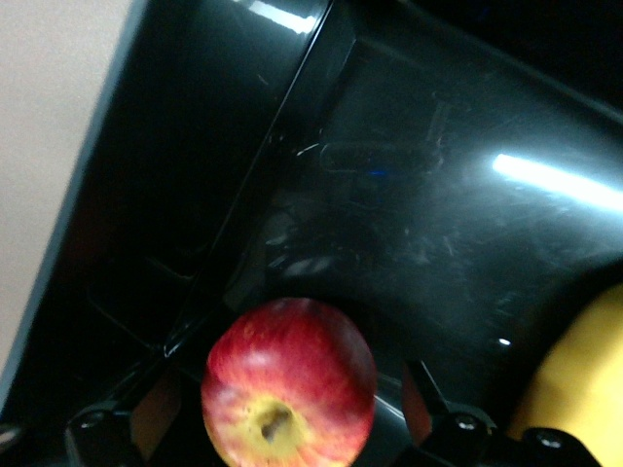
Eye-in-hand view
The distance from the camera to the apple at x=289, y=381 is 0.132 m.
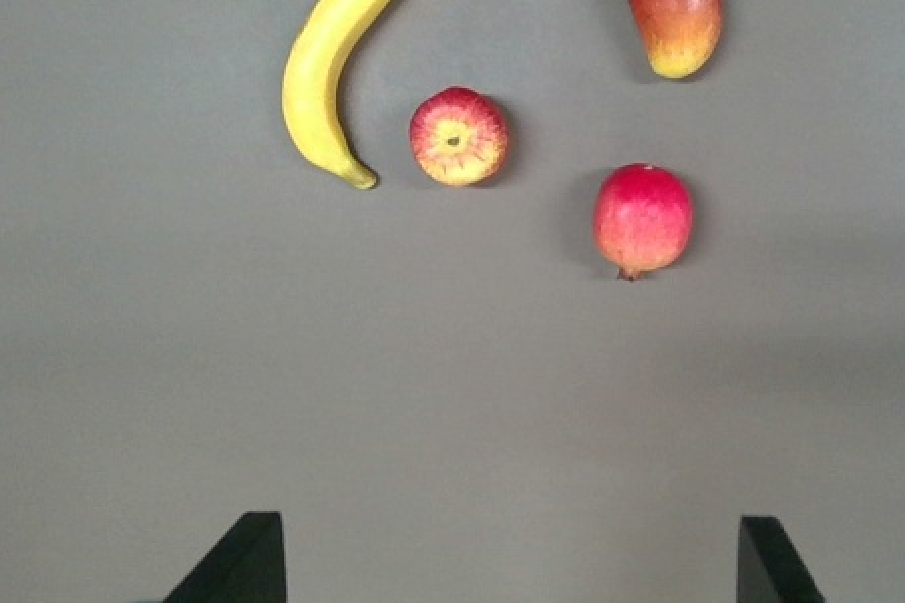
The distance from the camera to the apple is 0.559 m.
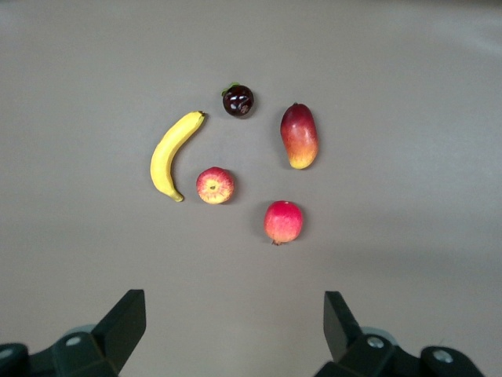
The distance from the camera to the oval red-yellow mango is 0.561 m.
